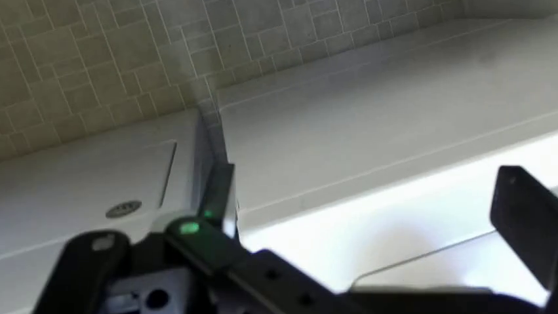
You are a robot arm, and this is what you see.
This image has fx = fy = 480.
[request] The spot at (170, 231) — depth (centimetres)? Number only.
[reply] 11.4
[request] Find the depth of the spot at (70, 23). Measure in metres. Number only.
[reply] 1.179
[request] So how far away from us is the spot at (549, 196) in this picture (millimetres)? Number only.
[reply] 134
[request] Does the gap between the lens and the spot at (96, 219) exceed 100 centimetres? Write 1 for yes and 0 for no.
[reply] 0
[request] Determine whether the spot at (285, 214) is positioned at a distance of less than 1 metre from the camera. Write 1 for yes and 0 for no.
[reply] 1
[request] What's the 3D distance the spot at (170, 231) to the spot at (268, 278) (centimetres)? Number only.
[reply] 3.4
